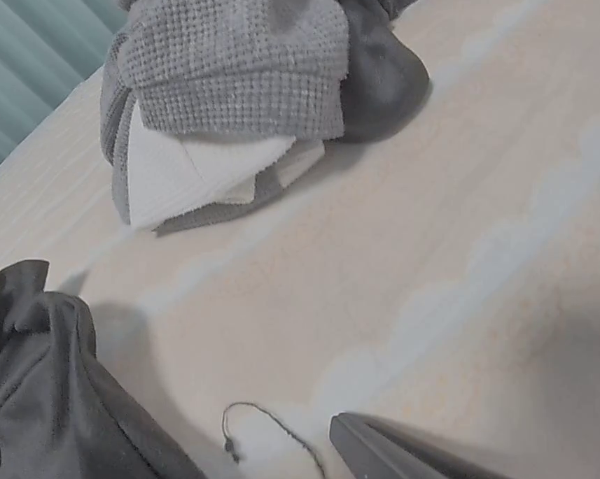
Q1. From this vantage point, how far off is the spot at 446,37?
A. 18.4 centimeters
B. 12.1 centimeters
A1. A

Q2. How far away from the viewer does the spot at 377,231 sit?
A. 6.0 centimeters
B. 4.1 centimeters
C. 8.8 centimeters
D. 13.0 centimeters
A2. D

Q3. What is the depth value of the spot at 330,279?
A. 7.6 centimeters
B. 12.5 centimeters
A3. B

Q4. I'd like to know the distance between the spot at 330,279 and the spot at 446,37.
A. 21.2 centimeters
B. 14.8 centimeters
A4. B

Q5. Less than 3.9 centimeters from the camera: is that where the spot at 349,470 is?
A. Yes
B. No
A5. B

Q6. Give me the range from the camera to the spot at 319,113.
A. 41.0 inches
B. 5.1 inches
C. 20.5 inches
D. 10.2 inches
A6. B

